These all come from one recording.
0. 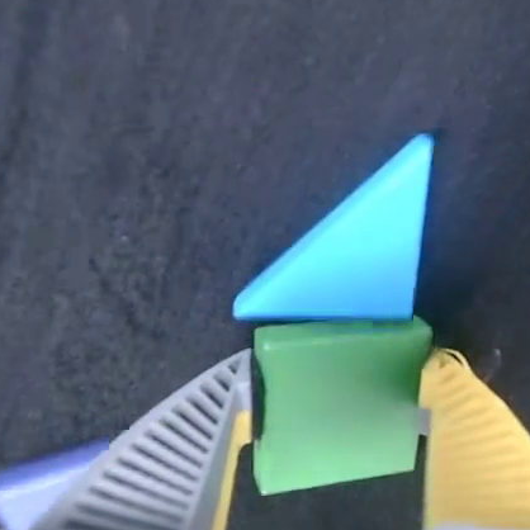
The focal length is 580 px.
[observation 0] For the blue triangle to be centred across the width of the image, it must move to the left.
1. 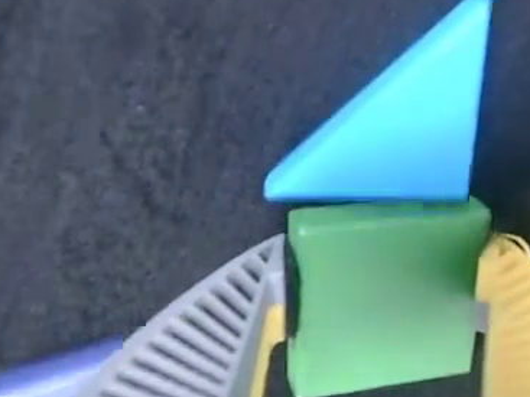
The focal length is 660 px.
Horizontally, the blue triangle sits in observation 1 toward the right.
